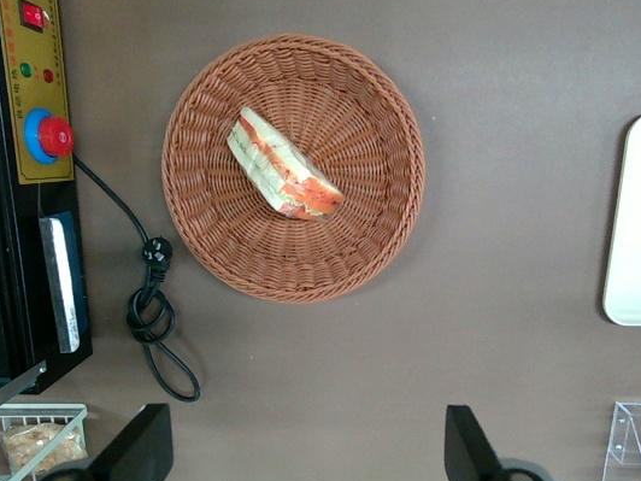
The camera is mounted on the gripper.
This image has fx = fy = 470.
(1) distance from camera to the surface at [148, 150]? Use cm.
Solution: around 59.1 cm
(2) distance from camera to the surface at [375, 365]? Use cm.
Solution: around 61.7 cm
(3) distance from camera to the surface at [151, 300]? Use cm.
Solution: around 61.8 cm
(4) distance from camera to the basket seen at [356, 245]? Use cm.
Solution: around 57.3 cm
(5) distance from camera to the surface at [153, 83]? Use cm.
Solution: around 57.7 cm
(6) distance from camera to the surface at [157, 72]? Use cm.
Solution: around 57.5 cm
